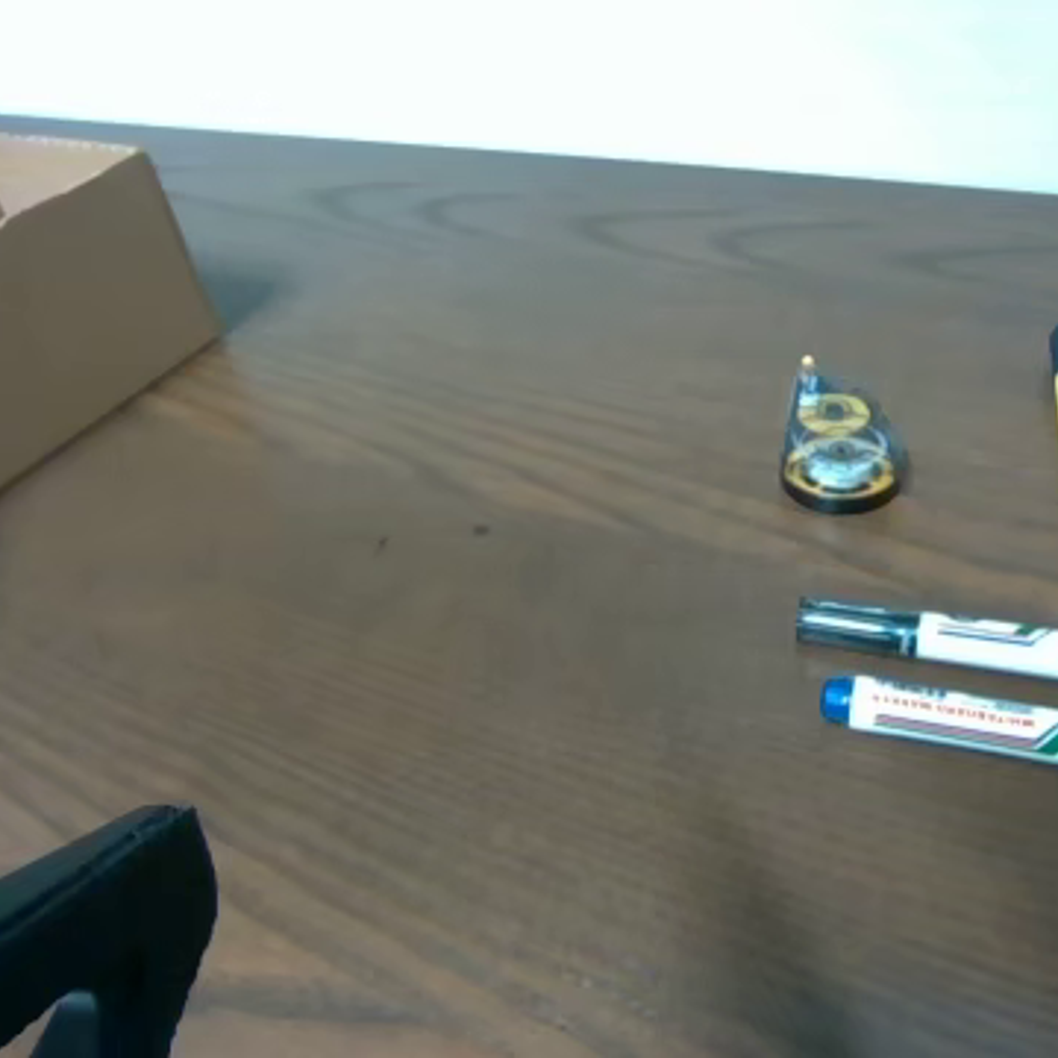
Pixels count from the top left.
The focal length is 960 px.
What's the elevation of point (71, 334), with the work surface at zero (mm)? ~43 mm.
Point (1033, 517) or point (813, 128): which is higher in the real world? Point (813, 128).
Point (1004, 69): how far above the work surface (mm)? ~66 mm.
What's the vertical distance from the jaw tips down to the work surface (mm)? ~151 mm.
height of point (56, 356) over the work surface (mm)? ~38 mm.
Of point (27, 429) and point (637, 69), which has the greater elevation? Point (637, 69).
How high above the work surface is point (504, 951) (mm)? ~0 mm.
